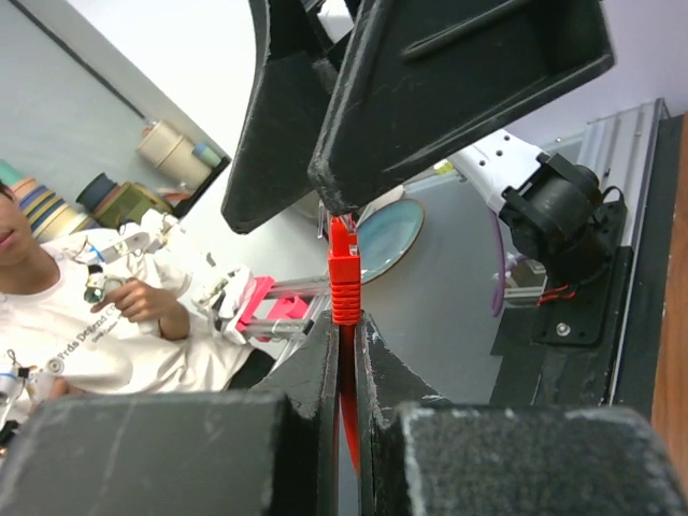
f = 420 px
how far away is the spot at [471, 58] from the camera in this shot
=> 105mm
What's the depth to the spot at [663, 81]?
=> 554mm
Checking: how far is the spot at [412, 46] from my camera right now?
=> 97mm
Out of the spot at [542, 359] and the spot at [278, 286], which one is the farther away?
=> the spot at [278, 286]
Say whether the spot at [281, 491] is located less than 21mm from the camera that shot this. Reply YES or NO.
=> NO
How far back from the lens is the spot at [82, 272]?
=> 811mm
